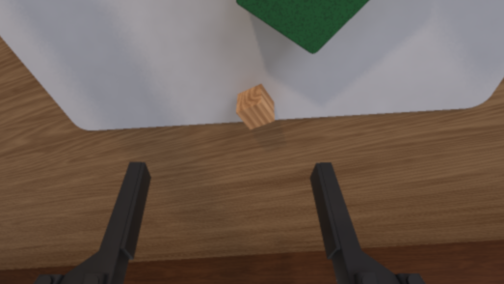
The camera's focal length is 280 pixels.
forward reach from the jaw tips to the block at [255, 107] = 9.9 cm
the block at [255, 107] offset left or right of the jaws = 2.1 cm right
